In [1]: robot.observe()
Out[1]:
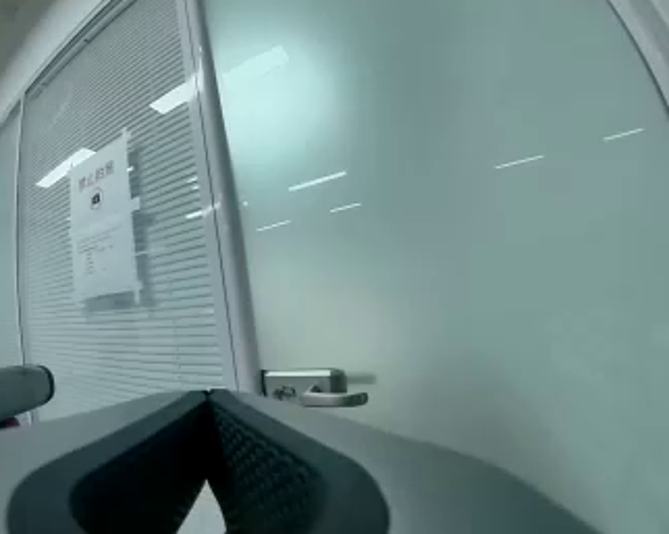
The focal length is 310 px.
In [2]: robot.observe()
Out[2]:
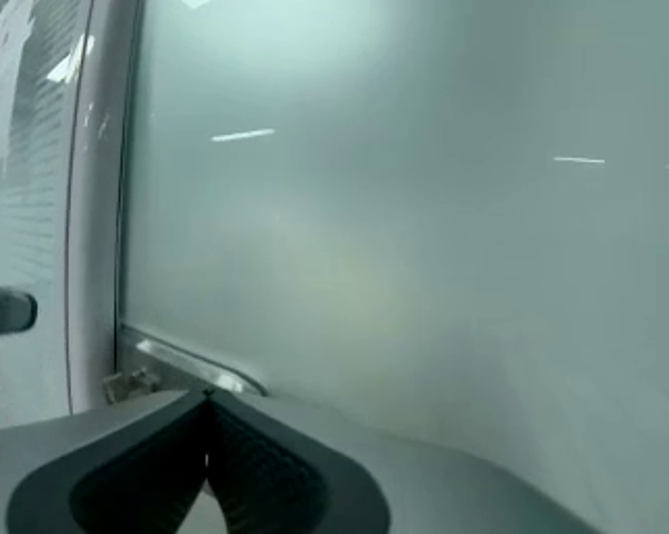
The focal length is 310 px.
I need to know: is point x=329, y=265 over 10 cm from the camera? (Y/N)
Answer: Y
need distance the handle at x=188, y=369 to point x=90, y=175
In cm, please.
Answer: 20.1 cm
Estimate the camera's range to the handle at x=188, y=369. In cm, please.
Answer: 23.5 cm
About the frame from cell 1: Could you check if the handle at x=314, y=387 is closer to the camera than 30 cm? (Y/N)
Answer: N
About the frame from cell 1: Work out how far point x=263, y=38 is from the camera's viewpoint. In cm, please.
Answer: 63.4 cm
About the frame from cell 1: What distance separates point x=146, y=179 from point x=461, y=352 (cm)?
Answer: 78.0 cm
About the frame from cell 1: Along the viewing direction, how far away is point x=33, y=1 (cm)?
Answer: 84.4 cm
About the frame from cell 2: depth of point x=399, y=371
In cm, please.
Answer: 20.7 cm
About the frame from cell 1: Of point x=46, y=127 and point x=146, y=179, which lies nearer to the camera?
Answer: Point x=146, y=179
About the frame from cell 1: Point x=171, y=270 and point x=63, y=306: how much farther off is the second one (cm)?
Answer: 10.1 cm
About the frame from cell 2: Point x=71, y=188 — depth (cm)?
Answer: 21.7 cm
